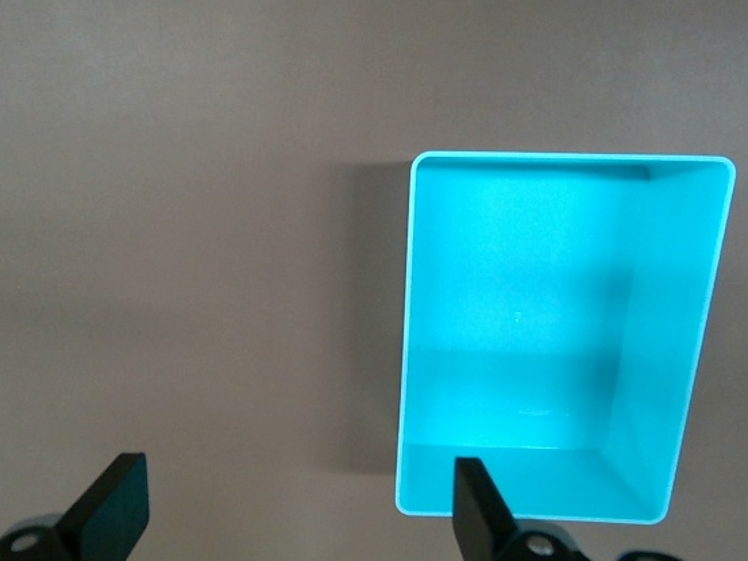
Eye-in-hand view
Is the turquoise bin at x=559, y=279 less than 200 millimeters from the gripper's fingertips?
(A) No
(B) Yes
A
